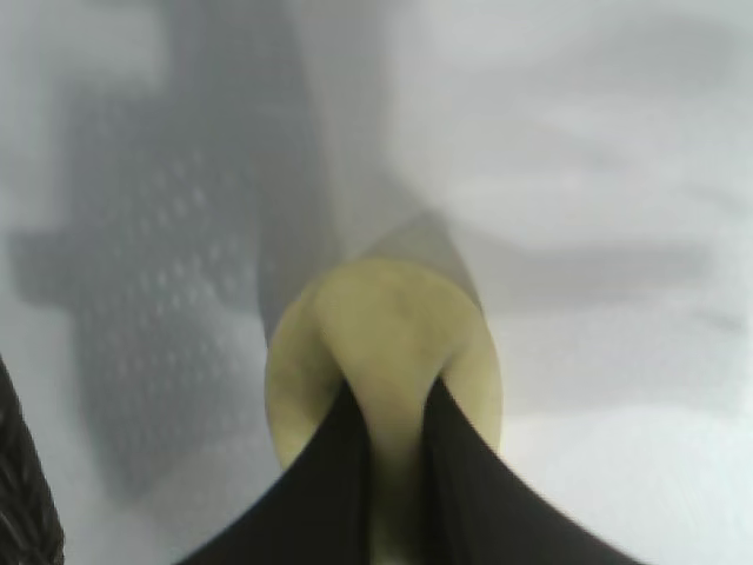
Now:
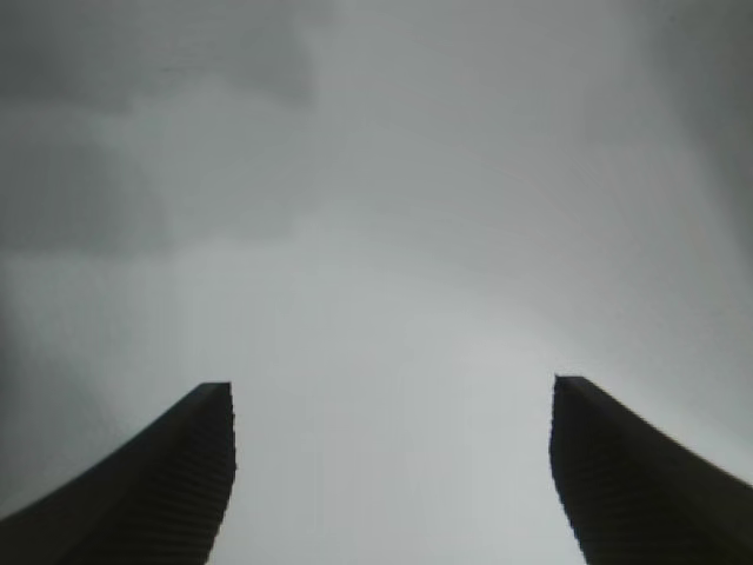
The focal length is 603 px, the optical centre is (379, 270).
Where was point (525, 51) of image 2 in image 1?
out of view
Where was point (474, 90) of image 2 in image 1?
out of view
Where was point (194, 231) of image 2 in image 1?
[360, 82]
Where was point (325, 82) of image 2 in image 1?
out of view
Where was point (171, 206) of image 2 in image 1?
[313, 28]
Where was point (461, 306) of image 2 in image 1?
out of view
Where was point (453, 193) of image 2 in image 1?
out of view
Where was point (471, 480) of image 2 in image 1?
out of view
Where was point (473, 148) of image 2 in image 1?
out of view
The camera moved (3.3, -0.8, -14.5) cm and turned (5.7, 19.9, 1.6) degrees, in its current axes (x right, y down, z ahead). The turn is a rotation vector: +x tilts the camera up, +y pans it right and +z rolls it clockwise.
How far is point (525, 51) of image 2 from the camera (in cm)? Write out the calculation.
Same point in image 1: out of view, so can't triangulate
Depth ≈ 27.5 cm
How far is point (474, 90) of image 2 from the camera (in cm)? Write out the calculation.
Same point in image 1: out of view, so can't triangulate
Depth ≈ 27.6 cm
